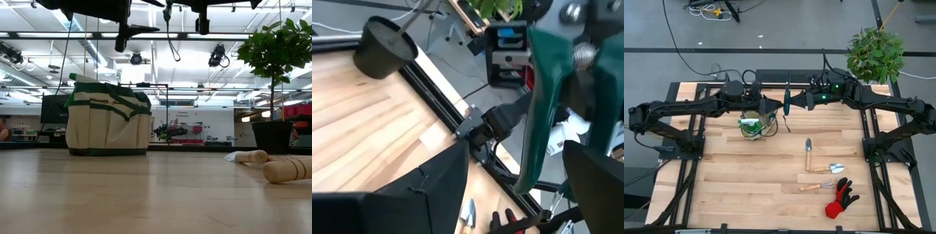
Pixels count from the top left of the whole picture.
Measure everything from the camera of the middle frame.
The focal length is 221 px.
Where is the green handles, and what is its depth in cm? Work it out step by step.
Location: (540, 125)
Opposite edges: (538, 179), (553, 35)
Apparent span = sqrt((553 - 538)^2 + (179 - 35)^2) = 145 px
True span: about 7.5 cm
Distance = focal length * true span / apparent span = 221 * 7.5 / 145 = 11.4 cm
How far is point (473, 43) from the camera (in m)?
2.001
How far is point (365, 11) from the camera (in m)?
2.096
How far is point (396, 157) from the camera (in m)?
0.435
